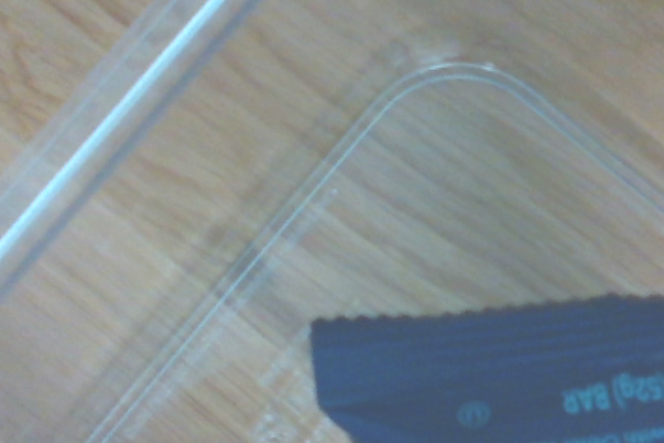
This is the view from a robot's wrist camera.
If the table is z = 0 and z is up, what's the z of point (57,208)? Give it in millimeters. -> 75 mm
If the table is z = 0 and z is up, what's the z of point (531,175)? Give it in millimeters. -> 0 mm
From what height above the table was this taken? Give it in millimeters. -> 240 mm
